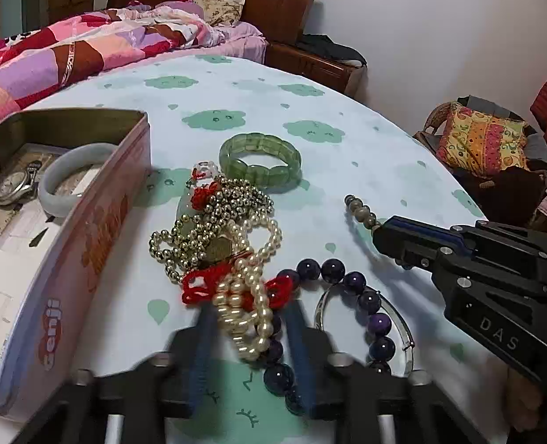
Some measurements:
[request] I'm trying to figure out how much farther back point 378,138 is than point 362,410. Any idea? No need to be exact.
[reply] approx. 26 cm
